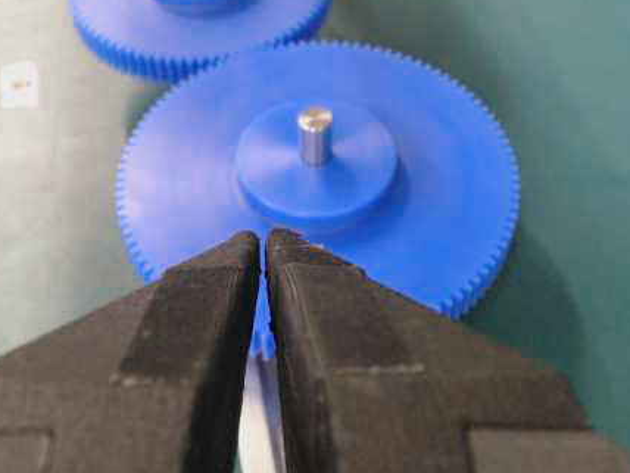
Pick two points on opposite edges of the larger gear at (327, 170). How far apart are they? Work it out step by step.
True size ≈ 14.8 cm
Edge pixels: (125, 147), (518, 193)
Size in the image = √((518 − 125)² + (193 − 147)²) = 396 px
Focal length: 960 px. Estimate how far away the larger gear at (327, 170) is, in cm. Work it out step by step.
Depth = focal length × true size / size in the image = 960 × 14.8 / 396 = 35.9 cm
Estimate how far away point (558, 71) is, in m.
0.461
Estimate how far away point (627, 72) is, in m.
0.457
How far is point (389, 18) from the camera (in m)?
0.491
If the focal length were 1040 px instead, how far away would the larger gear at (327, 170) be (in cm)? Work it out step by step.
Depth = focal length × true size / size in the image = 1040 × 14.8 / 396 = 38.9 cm
